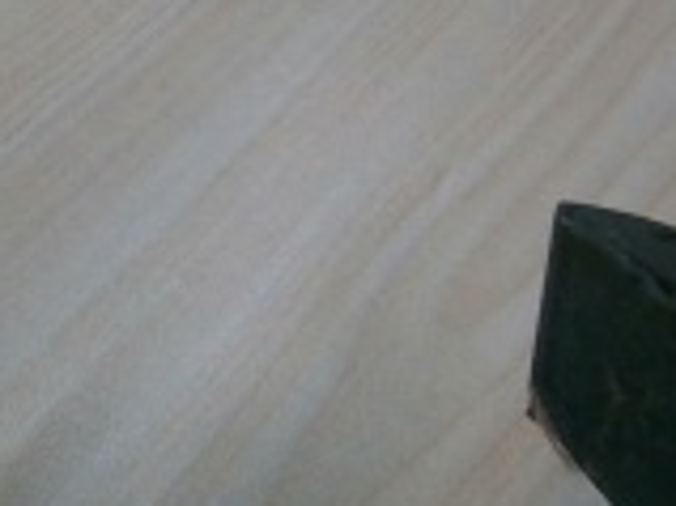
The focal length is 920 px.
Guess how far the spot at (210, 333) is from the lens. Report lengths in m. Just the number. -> 0.136
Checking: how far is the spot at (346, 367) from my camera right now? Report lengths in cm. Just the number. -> 13.6
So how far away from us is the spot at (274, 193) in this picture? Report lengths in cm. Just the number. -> 14.9
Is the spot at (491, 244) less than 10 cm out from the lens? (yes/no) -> no
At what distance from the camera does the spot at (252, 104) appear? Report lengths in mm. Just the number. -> 158
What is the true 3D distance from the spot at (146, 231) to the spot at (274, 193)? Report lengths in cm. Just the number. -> 2.2
